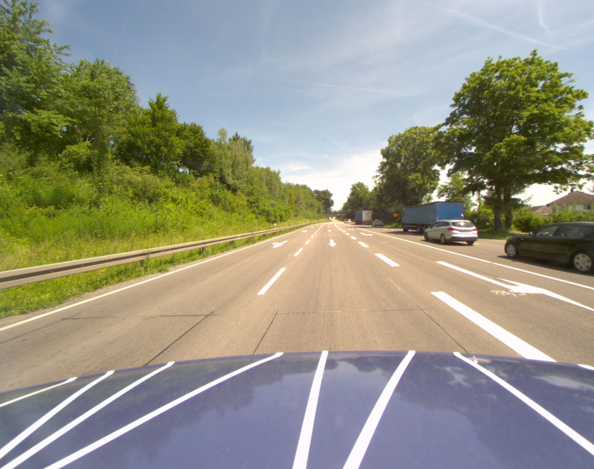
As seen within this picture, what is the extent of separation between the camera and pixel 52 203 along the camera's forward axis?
1539cm

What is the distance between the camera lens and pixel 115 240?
14.0 m

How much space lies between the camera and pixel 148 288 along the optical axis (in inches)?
290

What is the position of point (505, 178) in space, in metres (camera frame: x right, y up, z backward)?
(19.31, 5.14, -21.50)

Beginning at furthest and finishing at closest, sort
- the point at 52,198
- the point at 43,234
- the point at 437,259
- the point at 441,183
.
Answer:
the point at 441,183 → the point at 52,198 → the point at 43,234 → the point at 437,259

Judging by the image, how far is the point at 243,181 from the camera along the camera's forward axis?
43761 millimetres

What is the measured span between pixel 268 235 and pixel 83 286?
17.5m

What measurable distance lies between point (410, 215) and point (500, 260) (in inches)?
827

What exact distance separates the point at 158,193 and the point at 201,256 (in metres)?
11.0

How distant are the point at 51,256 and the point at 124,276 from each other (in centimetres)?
370

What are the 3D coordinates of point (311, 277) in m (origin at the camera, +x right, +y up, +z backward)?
(0.48, -1.26, -7.64)

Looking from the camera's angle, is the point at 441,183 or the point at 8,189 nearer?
the point at 8,189

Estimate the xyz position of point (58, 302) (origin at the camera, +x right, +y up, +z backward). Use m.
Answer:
(-5.59, -1.59, -6.89)

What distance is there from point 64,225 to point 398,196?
43.7 meters

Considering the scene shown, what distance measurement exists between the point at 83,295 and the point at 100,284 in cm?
54

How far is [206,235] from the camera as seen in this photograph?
795 inches

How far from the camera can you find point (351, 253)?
1220 cm

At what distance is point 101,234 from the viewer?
44.6ft

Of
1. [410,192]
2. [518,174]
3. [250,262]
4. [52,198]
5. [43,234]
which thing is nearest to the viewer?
[250,262]

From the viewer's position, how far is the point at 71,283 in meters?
7.60

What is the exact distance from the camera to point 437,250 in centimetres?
1208

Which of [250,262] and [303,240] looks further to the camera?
[303,240]
